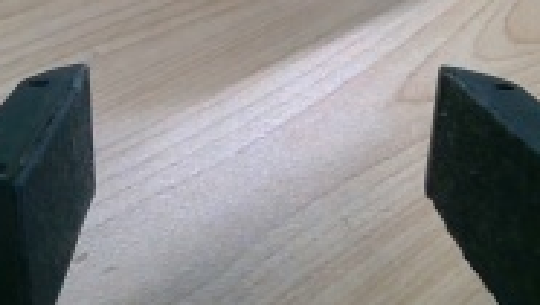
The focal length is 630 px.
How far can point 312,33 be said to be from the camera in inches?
6.81

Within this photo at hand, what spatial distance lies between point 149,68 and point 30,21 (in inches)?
1.35

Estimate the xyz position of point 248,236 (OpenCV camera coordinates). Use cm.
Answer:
(-0.5, 1.7, 13.6)

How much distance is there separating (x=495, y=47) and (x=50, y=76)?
0.133 metres

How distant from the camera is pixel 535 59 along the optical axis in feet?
0.601

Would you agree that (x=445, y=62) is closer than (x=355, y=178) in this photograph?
No

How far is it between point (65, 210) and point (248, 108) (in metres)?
0.074

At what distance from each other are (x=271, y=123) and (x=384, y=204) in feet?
0.105

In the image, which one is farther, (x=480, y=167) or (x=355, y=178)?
(x=355, y=178)

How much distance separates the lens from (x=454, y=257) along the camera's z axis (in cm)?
14.3

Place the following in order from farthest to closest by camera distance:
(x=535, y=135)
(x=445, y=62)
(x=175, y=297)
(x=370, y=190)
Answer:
(x=445, y=62)
(x=370, y=190)
(x=175, y=297)
(x=535, y=135)

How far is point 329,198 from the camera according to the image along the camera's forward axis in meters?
0.145

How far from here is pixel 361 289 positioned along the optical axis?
0.135 metres

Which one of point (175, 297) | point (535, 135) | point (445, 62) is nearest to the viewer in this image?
point (535, 135)

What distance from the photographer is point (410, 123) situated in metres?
0.162

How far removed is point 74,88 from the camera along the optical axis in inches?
3.56

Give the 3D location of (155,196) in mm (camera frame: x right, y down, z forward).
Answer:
(-25, 9, 137)

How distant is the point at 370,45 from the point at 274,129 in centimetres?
4.2

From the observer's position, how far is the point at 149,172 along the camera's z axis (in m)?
0.140

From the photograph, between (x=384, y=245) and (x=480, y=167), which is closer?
(x=480, y=167)

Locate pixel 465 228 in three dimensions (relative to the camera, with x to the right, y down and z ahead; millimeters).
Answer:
(28, 11, 97)

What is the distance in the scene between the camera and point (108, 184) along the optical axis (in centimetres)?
13.6
